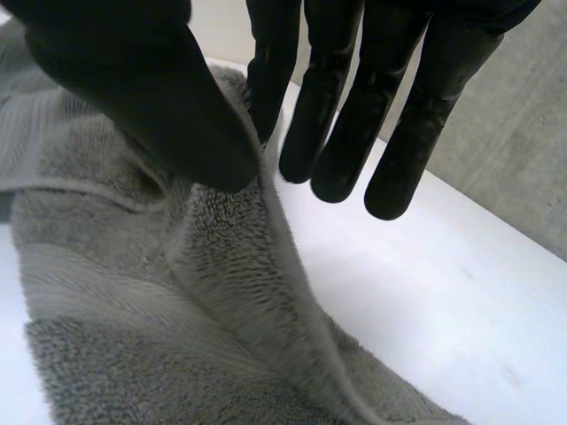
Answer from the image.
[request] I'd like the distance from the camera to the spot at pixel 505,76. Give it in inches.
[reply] 20.7
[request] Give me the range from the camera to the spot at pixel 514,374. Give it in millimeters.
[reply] 245
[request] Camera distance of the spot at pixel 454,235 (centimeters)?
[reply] 41.7
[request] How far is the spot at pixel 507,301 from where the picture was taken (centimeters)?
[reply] 32.8
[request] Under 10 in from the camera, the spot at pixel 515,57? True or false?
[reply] False
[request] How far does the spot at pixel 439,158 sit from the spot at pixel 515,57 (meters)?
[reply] 0.181
